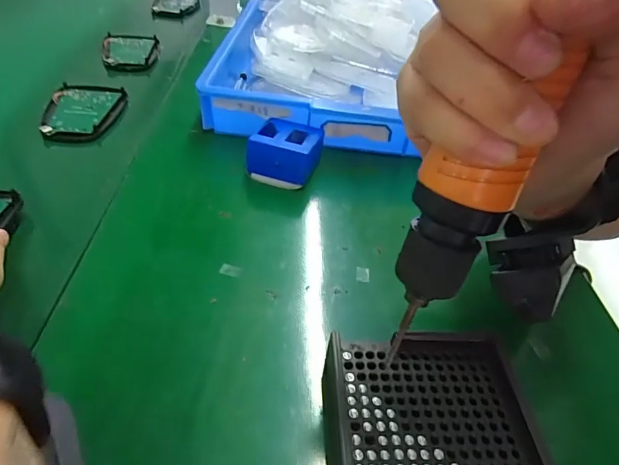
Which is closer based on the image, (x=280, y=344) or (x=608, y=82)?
(x=608, y=82)

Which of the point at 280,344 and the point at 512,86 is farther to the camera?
the point at 280,344

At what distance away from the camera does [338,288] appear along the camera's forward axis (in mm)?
265

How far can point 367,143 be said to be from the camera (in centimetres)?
37.9

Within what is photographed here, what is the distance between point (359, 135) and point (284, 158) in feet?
0.289

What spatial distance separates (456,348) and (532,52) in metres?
0.157

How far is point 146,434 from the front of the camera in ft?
0.597

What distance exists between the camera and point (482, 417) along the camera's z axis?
0.647ft

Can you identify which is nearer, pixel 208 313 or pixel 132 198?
pixel 208 313

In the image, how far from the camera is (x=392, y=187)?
15.35 inches

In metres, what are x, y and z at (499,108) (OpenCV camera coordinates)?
(0.053, -0.034, 0.116)

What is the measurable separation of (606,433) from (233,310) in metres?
0.278

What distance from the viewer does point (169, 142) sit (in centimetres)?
36.7

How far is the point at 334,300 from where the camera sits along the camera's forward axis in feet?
0.841

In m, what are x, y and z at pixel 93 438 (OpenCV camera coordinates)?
(-0.091, 0.086, 0.175)

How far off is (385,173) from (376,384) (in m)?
0.231

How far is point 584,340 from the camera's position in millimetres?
319

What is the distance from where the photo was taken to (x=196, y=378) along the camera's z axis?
208 mm

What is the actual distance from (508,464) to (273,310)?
13.9 cm

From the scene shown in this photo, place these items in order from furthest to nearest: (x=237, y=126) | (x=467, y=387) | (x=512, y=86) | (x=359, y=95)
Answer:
(x=359, y=95)
(x=237, y=126)
(x=467, y=387)
(x=512, y=86)

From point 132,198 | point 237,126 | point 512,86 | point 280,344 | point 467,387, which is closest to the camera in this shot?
point 512,86

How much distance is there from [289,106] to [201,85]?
0.075m

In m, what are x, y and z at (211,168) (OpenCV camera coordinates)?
(-0.082, -0.053, 0.345)
